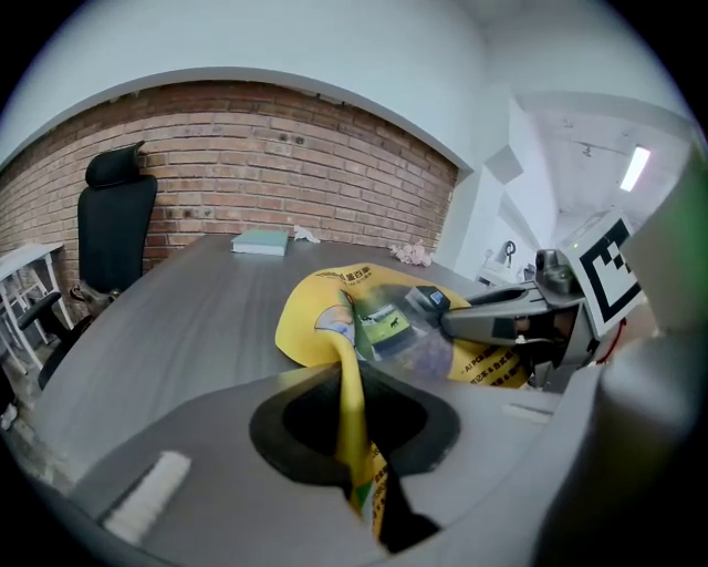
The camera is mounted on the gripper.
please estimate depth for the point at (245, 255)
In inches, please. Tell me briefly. Looking through the camera, the point at (245, 255) is about 17.5 in away.
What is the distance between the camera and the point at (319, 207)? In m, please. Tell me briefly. Looking through the camera, the point at (319, 207) is about 0.744 m away.
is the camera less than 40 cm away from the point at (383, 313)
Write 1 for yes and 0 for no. 1
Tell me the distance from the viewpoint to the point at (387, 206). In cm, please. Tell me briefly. The range from the camera to the point at (387, 206) is 88.2 cm.
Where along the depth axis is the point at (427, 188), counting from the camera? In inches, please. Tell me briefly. In this image, the depth of the point at (427, 188) is roughly 36.8 in.
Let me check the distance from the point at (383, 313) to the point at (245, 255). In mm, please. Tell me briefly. Measured in 3D, the distance from the point at (383, 313) to the point at (245, 255) is 455 mm.
